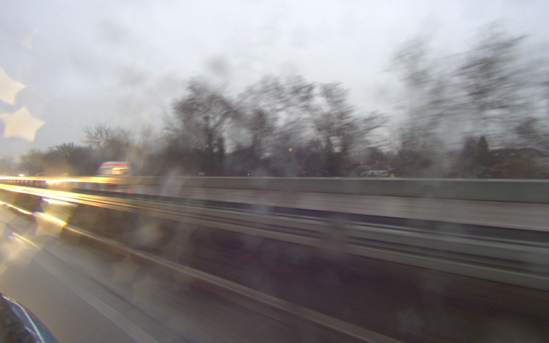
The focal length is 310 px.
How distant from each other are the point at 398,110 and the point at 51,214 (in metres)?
18.8

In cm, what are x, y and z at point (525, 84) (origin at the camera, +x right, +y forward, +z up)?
(1203, 1474, 407)

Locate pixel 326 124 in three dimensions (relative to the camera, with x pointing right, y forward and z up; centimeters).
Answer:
(418, 2500, 365)

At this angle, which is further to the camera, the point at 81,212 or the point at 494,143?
the point at 494,143

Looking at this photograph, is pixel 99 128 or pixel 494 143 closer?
pixel 494 143

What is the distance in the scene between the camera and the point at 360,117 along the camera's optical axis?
25500 mm

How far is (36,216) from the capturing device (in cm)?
1051

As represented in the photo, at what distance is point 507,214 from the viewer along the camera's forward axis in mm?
2770

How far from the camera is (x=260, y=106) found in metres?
29.3

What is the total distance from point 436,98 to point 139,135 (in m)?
44.0

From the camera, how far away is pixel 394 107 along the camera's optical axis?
66.3 ft

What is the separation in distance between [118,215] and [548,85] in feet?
68.7

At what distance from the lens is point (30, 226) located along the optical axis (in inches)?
362

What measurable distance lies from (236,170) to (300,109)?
8928 mm

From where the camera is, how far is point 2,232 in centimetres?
819

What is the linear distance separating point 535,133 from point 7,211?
79.6 ft

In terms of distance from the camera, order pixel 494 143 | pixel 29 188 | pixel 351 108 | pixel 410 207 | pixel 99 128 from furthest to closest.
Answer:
pixel 99 128 → pixel 351 108 → pixel 29 188 → pixel 494 143 → pixel 410 207

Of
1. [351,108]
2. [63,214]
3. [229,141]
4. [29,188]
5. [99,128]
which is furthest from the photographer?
[99,128]

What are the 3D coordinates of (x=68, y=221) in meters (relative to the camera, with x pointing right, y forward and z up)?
(-5.86, 9.10, -1.39)

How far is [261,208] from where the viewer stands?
1112 centimetres

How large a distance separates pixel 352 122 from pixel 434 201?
22882 millimetres

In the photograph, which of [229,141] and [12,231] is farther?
[229,141]

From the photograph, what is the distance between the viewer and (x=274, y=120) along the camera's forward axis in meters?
25.8
